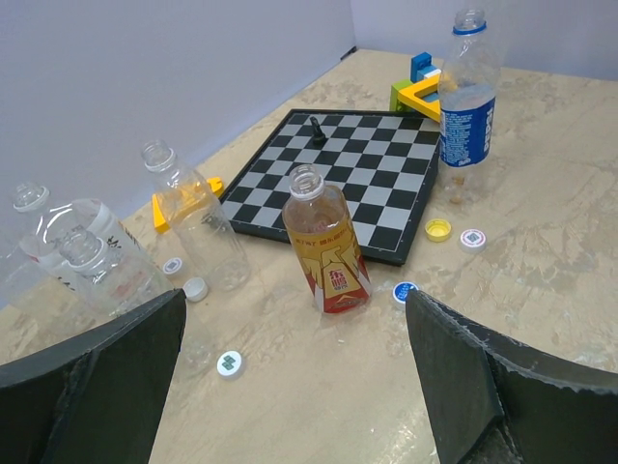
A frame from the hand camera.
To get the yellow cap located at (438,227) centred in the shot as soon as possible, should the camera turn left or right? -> Right
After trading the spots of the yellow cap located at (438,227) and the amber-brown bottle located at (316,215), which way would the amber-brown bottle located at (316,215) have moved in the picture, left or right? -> Right
